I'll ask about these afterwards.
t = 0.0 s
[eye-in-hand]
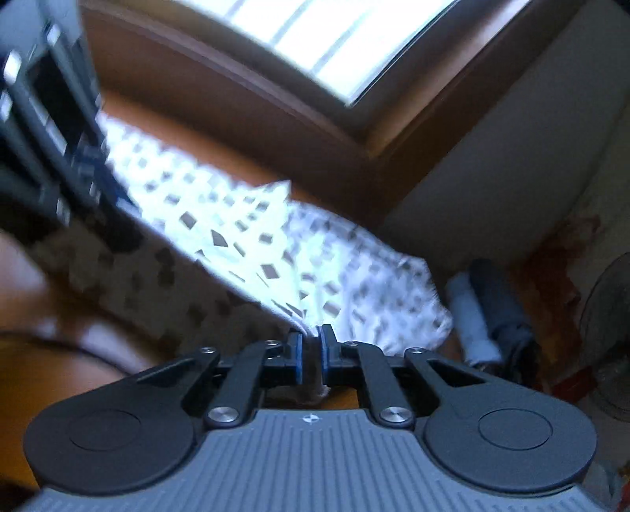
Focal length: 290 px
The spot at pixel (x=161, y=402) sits 5.6 cm from the camera.
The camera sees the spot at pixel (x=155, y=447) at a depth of 4.2 cm.
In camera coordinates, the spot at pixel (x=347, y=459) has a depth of 4.4 cm.
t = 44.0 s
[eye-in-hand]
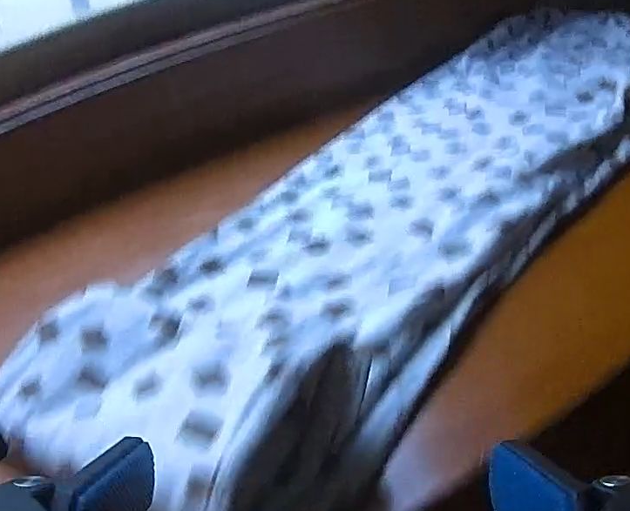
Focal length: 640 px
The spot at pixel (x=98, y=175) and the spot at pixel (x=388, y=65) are 31.1 cm apart.
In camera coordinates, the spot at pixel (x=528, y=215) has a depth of 27.4 cm.
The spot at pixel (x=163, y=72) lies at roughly 54.7 cm from the camera.
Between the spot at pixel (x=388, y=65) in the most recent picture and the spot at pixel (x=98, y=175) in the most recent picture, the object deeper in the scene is the spot at pixel (x=388, y=65) in the most recent picture.
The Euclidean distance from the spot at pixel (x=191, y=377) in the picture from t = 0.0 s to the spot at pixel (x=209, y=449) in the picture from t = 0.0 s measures 2.7 cm.
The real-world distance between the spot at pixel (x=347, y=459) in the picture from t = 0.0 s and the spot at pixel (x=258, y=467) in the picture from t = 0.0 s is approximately 1.6 cm.
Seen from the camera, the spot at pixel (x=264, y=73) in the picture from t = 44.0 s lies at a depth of 59.1 cm.
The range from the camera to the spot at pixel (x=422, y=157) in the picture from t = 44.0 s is 38.4 cm.
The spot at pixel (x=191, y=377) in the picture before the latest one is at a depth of 6.9 cm.
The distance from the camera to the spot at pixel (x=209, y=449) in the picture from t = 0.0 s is 4.5 cm.
